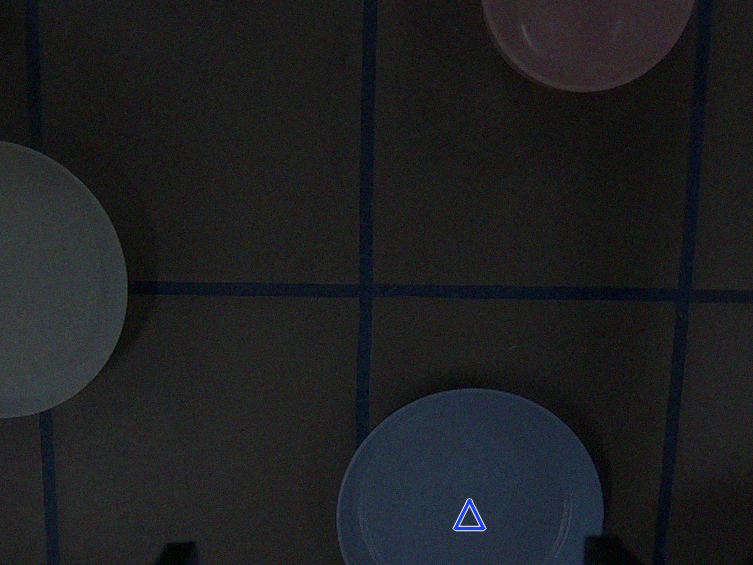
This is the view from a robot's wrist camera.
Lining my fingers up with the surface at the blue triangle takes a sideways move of 8.8 cm to the right.
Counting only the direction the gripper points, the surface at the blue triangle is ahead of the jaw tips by 32.2 cm.
